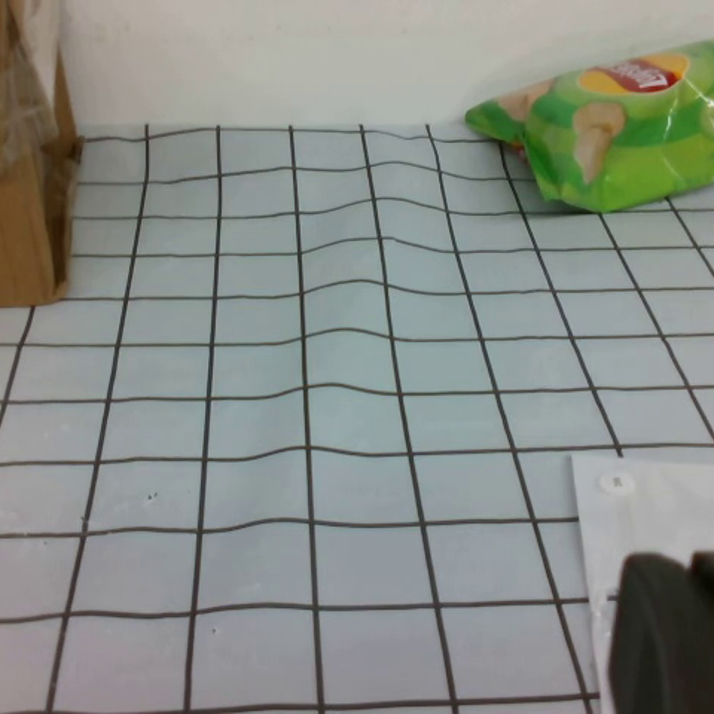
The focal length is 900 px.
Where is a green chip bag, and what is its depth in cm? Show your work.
Pixel: (640, 130)
Opposite edges: (623, 63), (658, 198)
Size in the image = √((658 - 623)² + (198 - 63)²) = 139 px
Real size ≈ 9.0 cm
Depth = focal length × real size / size in the image = 900 × 9.0 / 139 = 58.3 cm
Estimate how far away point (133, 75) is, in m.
0.625
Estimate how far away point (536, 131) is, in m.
0.581
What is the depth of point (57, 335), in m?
0.496
